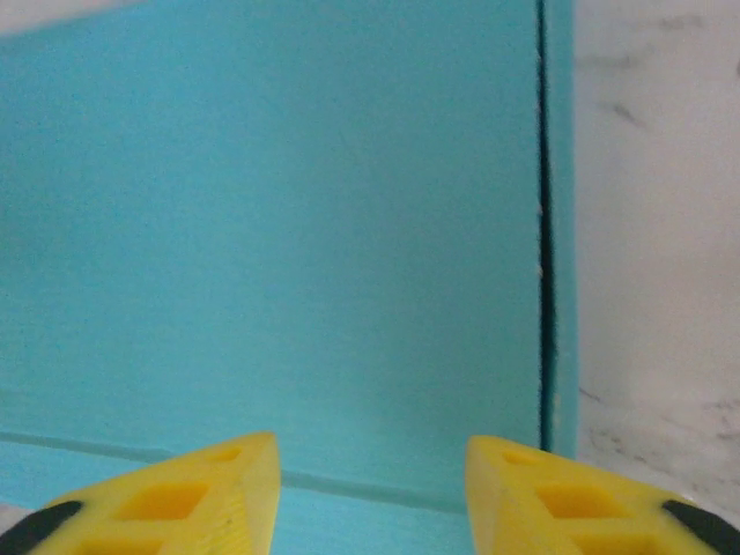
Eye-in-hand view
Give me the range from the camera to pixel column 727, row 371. 109 millimeters
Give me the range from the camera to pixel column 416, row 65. 122 millimeters
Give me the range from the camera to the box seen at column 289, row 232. 141 millimeters
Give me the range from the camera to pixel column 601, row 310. 116 millimeters
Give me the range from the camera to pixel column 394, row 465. 139 millimeters
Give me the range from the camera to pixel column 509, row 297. 122 millimeters
